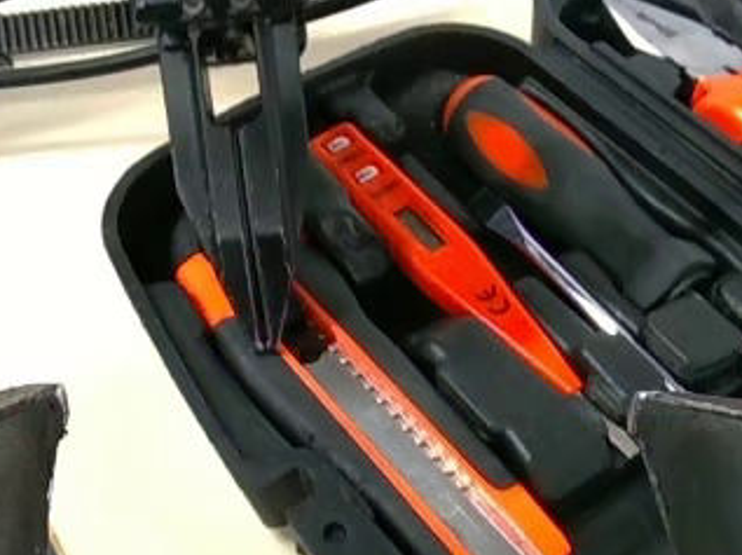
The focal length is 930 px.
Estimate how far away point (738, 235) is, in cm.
23.0
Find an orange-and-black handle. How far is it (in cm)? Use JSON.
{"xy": [516, 146], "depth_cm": 24.9}
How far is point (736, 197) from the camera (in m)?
0.235
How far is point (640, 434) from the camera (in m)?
0.103
